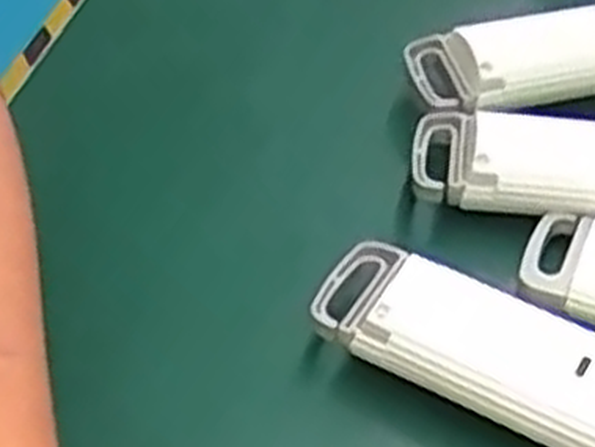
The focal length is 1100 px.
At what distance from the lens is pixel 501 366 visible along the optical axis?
0.323 metres

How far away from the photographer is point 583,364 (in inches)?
12.65

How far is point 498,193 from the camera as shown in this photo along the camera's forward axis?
0.378 meters

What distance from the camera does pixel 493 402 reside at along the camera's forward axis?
0.324 m

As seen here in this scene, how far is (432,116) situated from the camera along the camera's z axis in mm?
407

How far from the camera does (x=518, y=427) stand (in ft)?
1.070

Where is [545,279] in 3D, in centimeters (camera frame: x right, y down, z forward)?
(8.2, 1.9, 35.9)

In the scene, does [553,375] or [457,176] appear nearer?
[553,375]

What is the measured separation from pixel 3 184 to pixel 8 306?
49 mm

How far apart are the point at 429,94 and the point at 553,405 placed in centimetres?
14.9

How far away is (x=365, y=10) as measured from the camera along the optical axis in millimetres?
490

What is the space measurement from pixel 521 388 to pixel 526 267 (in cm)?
5.9

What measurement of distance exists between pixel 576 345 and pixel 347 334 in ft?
0.229

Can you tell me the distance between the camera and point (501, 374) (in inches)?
12.71

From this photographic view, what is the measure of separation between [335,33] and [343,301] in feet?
0.540

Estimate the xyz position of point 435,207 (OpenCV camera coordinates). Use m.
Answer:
(0.050, -0.006, 0.400)

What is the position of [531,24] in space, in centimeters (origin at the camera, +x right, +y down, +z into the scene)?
(9.9, -8.4, 46.3)

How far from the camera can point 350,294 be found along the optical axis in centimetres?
36.6

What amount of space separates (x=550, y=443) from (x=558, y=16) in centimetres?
20.3
